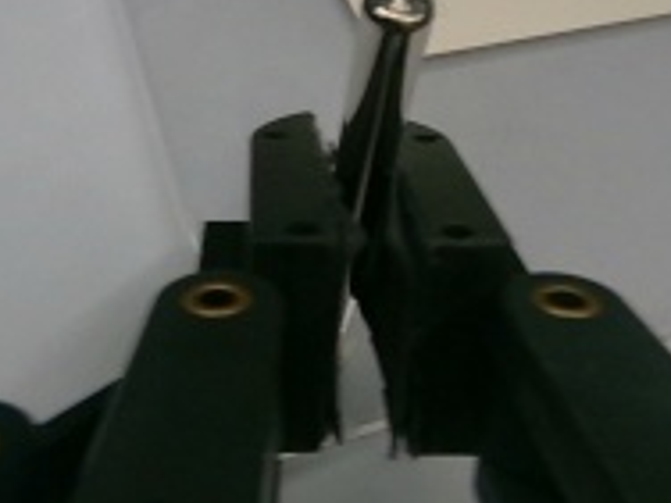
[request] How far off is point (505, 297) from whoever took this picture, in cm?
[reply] 7.7 centimetres
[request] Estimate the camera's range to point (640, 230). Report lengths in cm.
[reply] 14.0 centimetres
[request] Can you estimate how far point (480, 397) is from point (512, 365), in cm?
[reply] 1.2 centimetres
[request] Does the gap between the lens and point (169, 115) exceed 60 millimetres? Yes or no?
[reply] yes
